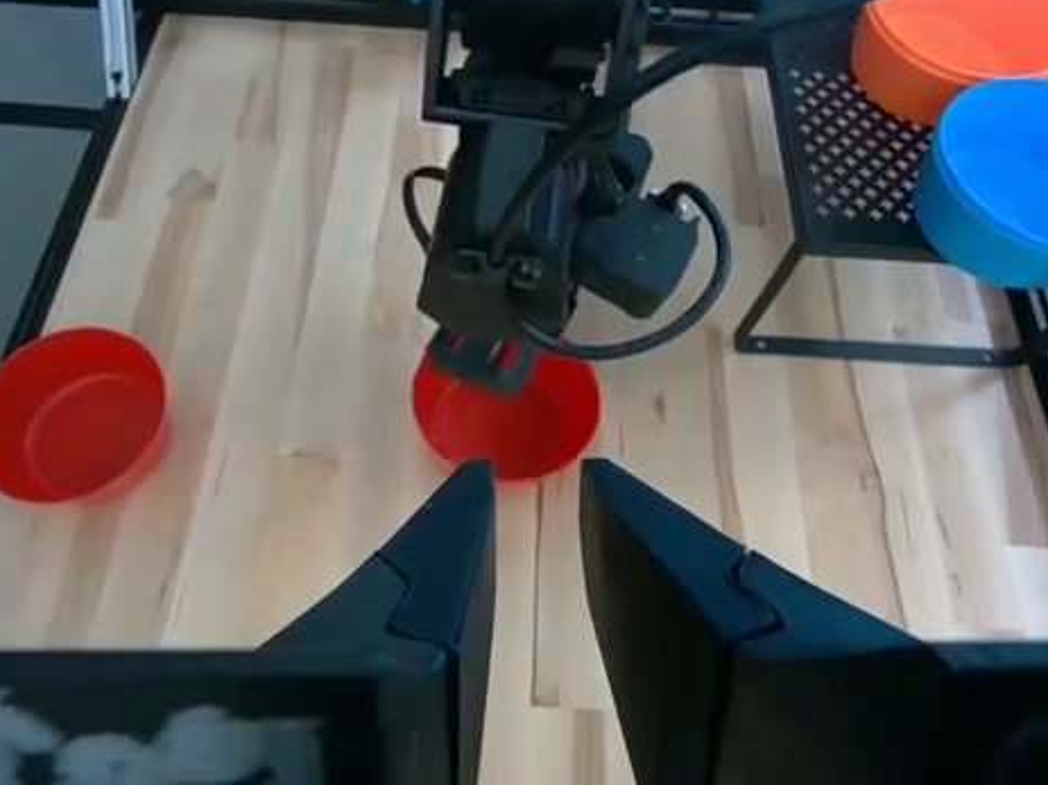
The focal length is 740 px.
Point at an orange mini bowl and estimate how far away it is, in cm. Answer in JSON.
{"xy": [972, 28], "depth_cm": 43.0}
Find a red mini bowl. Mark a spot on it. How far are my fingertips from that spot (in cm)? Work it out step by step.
Where the fingertips would meet: pixel (554, 498), depth ~ 10.9 cm
Red mini bowl: pixel (66, 419), depth ~ 49.3 cm
Ahead = object depth - fingertip depth = 49.3 - 10.9 = 38.4 cm
Right of the fingertips ~ -29.0 cm
Down from the fingertips ~ 1.3 cm
Total distance = sqrt(ahead**2 + right**2 + down**2) = sqrt(38.4**2 + (-29.0)**2 + 1.3**2) = 48.1 cm
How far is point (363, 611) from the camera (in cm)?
6.3
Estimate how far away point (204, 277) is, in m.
0.553
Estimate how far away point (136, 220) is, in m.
0.574
